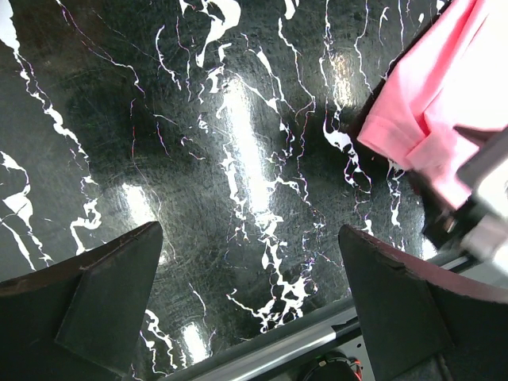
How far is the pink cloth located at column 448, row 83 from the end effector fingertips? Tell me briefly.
The pink cloth located at column 448, row 83 sits 25.0 cm from the gripper's fingertips.
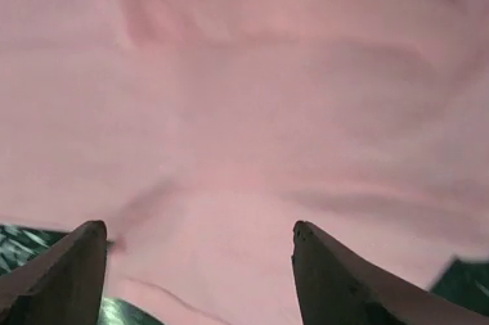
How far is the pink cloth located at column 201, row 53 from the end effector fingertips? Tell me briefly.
The pink cloth located at column 201, row 53 sits 13.2 cm from the gripper's fingertips.
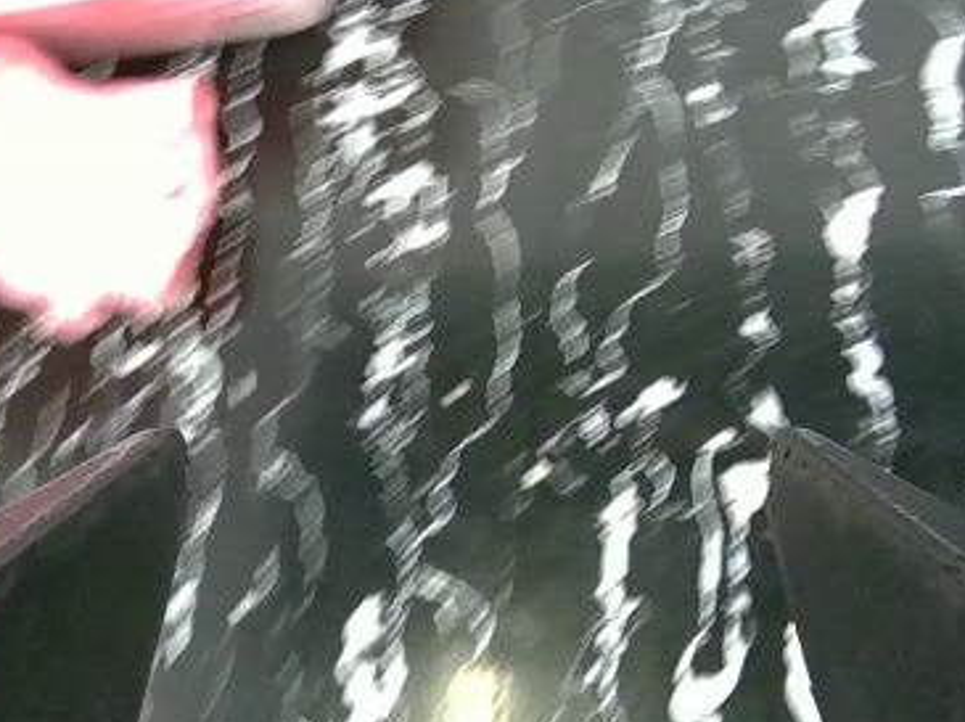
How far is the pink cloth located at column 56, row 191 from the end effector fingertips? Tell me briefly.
The pink cloth located at column 56, row 191 sits 38.1 cm from the gripper's fingertips.
